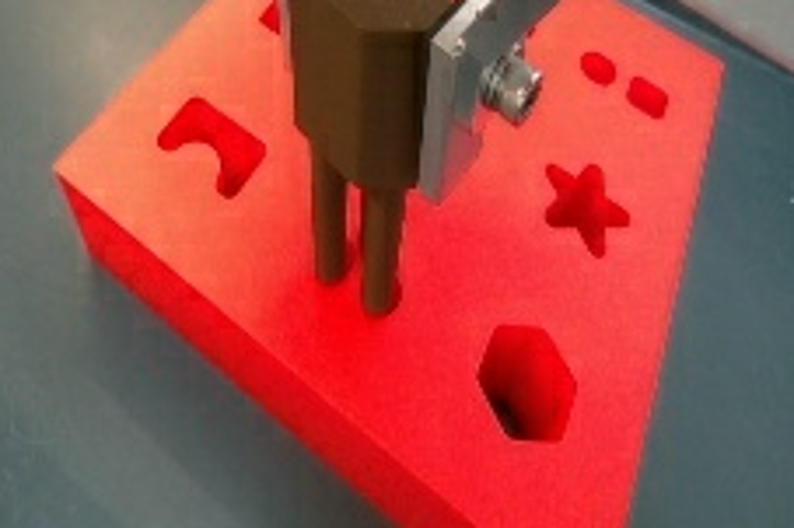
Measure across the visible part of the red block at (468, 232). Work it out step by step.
Real span ≈ 23.9 cm
Edges: (295, 430), (652, 23)
Span in pixels = sqrt((652 - 295)^2 + (430 - 23)^2) = 541 px
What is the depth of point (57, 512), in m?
0.205
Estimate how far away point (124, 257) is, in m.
0.224
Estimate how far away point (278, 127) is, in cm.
23.3
